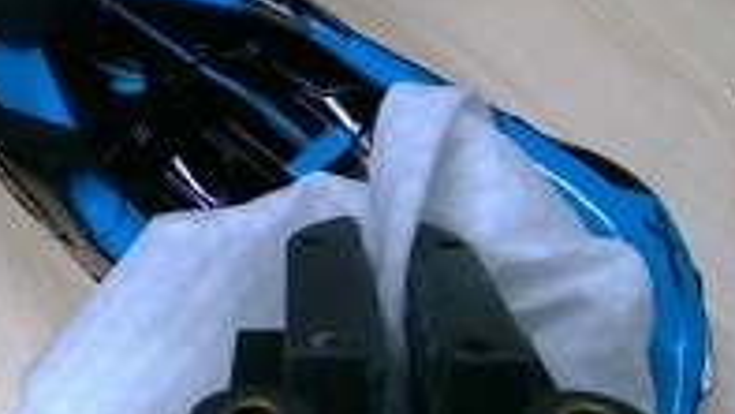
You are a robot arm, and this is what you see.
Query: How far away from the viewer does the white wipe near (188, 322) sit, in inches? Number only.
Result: 3.6
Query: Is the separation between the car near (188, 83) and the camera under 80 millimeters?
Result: no
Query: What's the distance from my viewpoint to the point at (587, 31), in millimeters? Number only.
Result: 184
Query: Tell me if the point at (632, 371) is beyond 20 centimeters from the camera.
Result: no
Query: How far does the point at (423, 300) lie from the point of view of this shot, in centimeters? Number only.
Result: 8.1
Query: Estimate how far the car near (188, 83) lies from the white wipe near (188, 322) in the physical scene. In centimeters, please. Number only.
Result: 6.5
